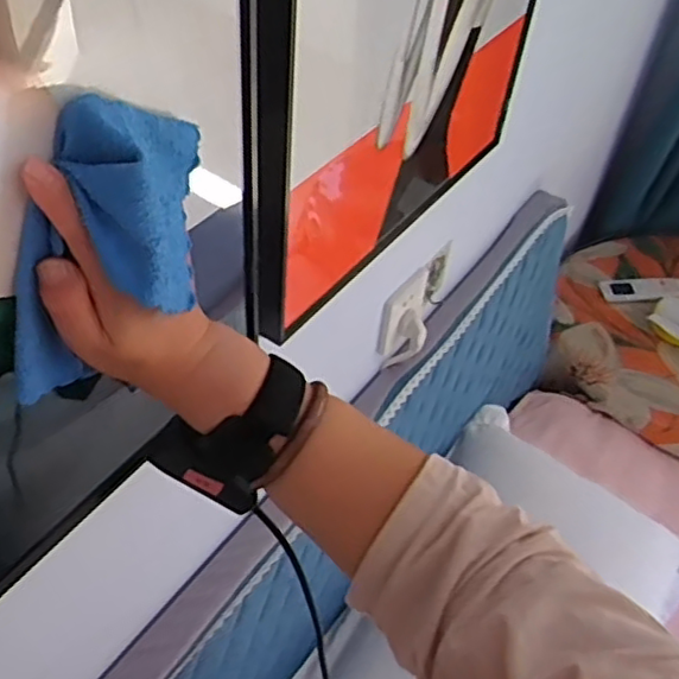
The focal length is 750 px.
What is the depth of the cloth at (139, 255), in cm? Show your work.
Endpoints: (93, 92), (87, 379)
True span ~ 13.6 cm
Span in pixels = sqrt((93 - 87)**2 + (379 - 92)**2) = 287 px
Distance = focal length * true span / span in pixels = 750 * 13.6 / 287 = 35.5 cm
